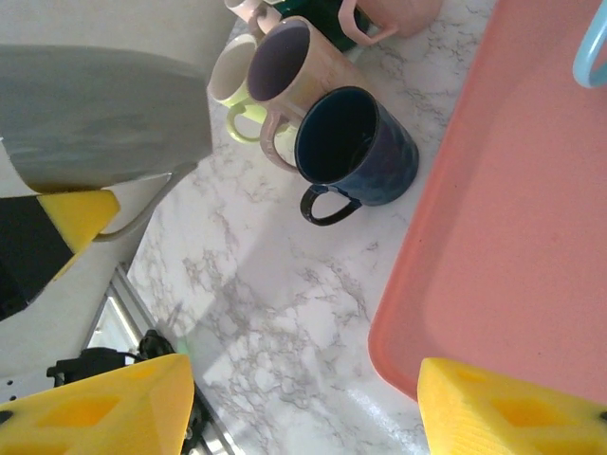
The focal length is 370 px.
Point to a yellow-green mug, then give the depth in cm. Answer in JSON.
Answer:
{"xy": [232, 71], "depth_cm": 44.8}

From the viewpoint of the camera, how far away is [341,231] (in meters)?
0.396

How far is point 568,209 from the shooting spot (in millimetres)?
263

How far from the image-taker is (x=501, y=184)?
0.975 ft

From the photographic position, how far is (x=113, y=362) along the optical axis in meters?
0.454

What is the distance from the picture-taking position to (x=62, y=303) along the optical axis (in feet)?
2.324

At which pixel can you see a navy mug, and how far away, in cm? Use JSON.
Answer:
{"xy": [356, 147], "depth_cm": 39.3}

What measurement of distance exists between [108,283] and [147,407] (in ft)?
2.545

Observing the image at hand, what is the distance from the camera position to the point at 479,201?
306 millimetres

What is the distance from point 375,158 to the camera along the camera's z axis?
295mm

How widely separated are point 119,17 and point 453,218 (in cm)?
60.2

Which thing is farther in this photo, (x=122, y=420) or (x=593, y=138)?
(x=593, y=138)

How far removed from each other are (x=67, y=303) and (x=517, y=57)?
0.806 m

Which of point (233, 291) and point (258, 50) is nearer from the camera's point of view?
point (258, 50)

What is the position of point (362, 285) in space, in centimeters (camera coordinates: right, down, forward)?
(5.8, 5.4, 36.4)

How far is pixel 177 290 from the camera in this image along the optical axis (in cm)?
58.0

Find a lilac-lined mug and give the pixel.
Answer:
(295, 71)

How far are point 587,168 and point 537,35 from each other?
12.5 cm

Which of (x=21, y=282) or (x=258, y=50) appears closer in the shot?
(x=21, y=282)

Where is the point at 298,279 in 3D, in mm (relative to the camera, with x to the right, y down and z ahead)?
(-6, 55, 421)
